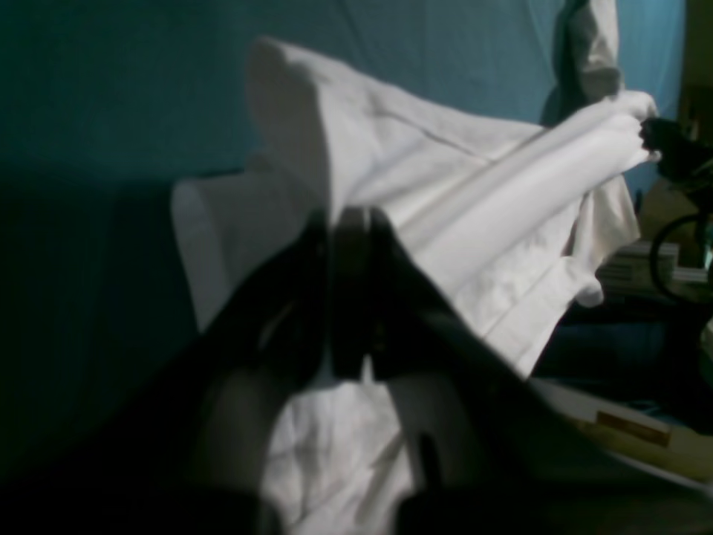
1. Under 5 inches from the camera, the surface at (x=510, y=39)? Reply YES or NO.
NO
2. At what distance from the camera does the surface at (x=21, y=427) appear? Report lengths in inches.
~4.5 inches
3. How far is the surface at (x=379, y=30) from me, looking through this camera? Report lengths in inches.
~7.9 inches
4. Which is the more faraway one, the surface at (x=304, y=30) or the surface at (x=9, y=398)?
the surface at (x=304, y=30)
5. What's the depth of the surface at (x=42, y=127) in this frame? Report lengths in inches.
~4.3 inches
6. I'd like to know the distance between the surface at (x=42, y=127) and the surface at (x=9, y=398). Report lengths in inches.
~3.1 inches
